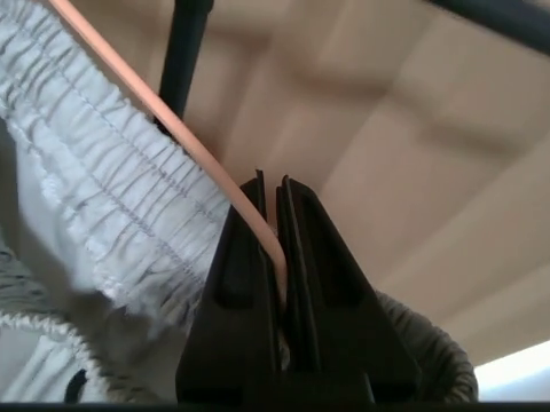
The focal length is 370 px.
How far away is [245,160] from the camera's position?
21.85 inches

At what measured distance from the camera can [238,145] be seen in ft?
1.750

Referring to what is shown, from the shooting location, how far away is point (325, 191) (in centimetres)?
61.8

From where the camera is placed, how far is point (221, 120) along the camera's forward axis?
0.497 metres

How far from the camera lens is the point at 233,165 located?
56.3 centimetres

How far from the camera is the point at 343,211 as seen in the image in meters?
0.653

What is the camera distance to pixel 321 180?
23.33 inches

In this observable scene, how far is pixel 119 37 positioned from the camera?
0.401 m

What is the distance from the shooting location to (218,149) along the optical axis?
0.536 meters
